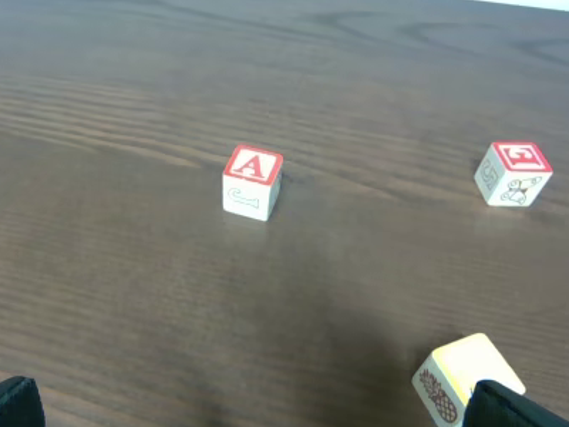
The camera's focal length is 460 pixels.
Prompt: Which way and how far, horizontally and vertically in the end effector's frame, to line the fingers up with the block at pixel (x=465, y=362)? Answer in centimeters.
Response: 9.5 centimeters right, 6.3 centimeters down

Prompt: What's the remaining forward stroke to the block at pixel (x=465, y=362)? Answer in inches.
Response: 3.3 inches

